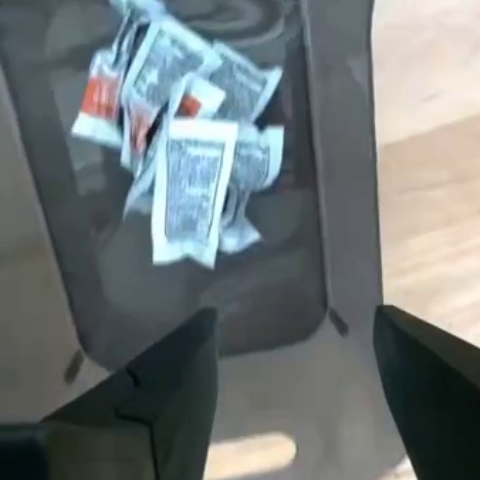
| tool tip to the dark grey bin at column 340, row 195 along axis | 106 mm |
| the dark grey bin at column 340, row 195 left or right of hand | right |
